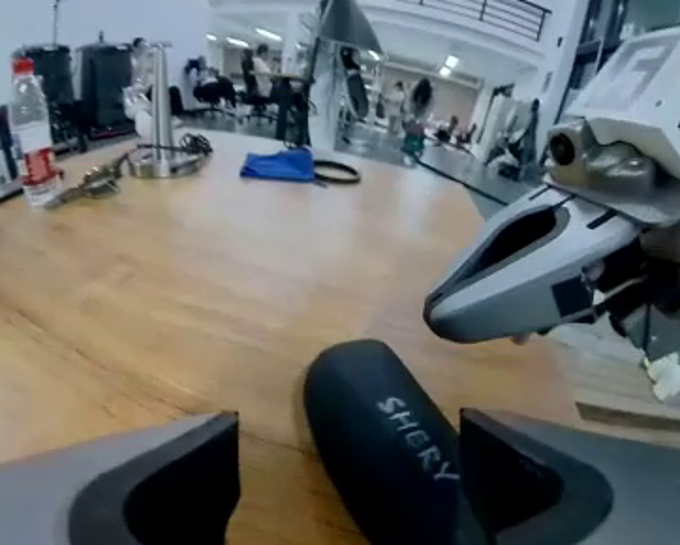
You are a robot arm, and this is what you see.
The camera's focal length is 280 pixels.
Is the spot at pixel (x=594, y=374) at a shallower depth than the spot at pixel (x=278, y=365)?

No.

Is the spot at pixel (x=434, y=295) at a shallower depth than the spot at pixel (x=412, y=38)?

Yes.

Is the spot at pixel (x=547, y=378) at a shallower depth than the spot at pixel (x=577, y=194)?

No.

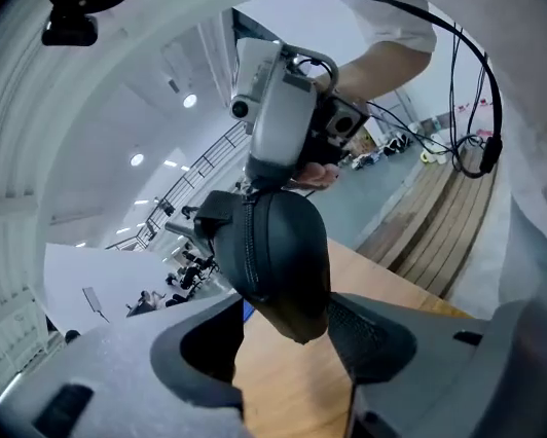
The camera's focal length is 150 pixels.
Is the spot at pixel (x=335, y=305) at a shallower depth than the spot at pixel (x=281, y=363)?

Yes.

Is the spot at pixel (x=302, y=82) at a shallower depth than the spot at pixel (x=423, y=152)?

Yes.

Is the spot at pixel (x=358, y=161) at a shallower depth than the spot at pixel (x=257, y=225)?

No.

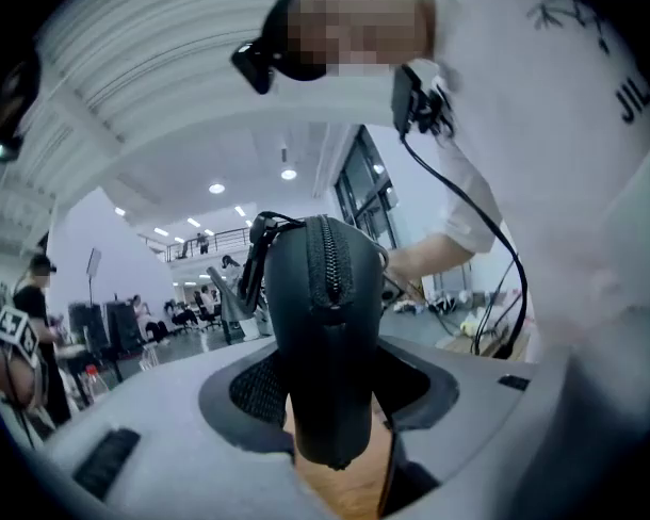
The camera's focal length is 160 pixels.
Is the spot at pixel (x=340, y=288) at a shallower depth than the spot at pixel (x=386, y=151)?

Yes.

Is the zipper near (x=329, y=258) at a shallower depth than the spot at pixel (x=202, y=213)?

Yes.

Is the spot at pixel (x=319, y=116) at a shallower depth than the spot at pixel (x=427, y=309)?

Yes.

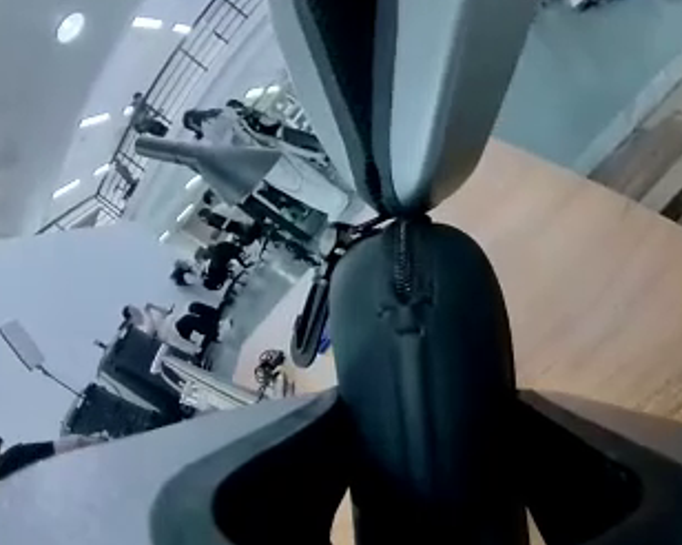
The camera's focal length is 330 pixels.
Is the spot at pixel (x=240, y=49) at a shallower depth than the zipper near (x=401, y=293)?

No.

Is the spot at pixel (x=138, y=357) at a shallower depth than the spot at pixel (x=623, y=58)?

No.

